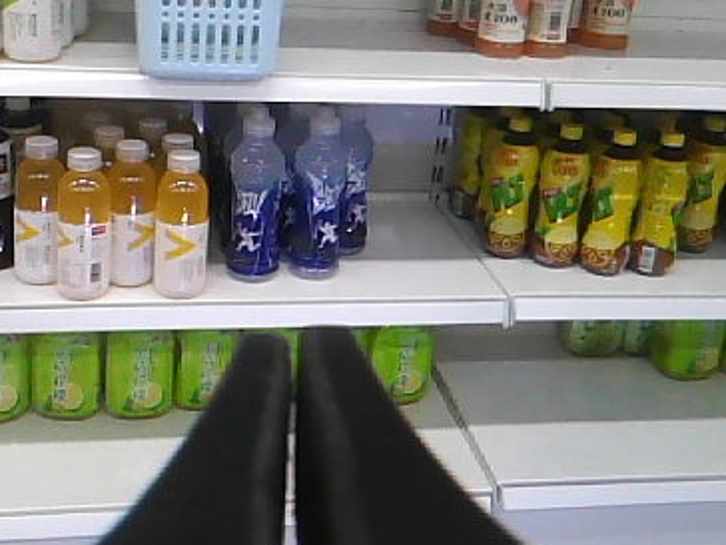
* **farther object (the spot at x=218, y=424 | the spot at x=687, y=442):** The spot at x=687, y=442.
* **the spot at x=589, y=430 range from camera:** 1.54 m.
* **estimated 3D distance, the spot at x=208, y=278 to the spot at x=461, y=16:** 0.50 m.
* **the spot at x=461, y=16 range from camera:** 1.36 m.
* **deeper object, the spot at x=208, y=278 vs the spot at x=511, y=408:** The spot at x=511, y=408.
